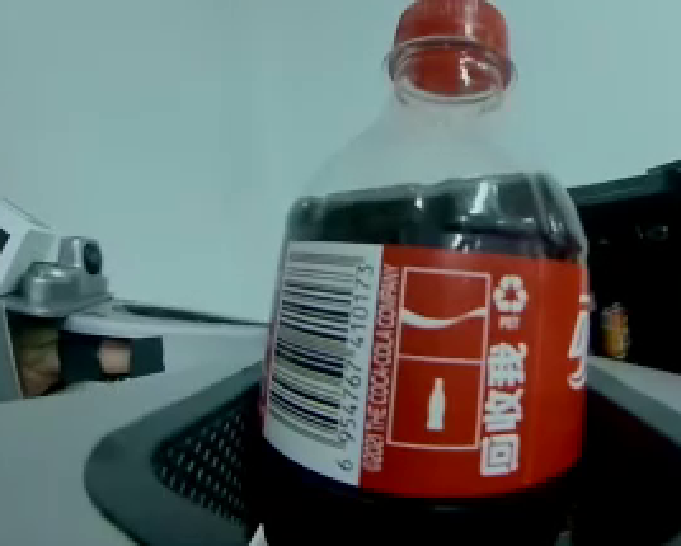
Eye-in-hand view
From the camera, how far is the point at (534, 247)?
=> Approx. 7.2 cm
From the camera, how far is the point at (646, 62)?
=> Approx. 72.4 cm
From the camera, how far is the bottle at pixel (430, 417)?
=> Approx. 7.0 cm
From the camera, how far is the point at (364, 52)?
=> Approx. 90.1 cm
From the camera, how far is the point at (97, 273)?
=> Approx. 21.6 cm
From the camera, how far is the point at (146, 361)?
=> Approx. 16.9 cm
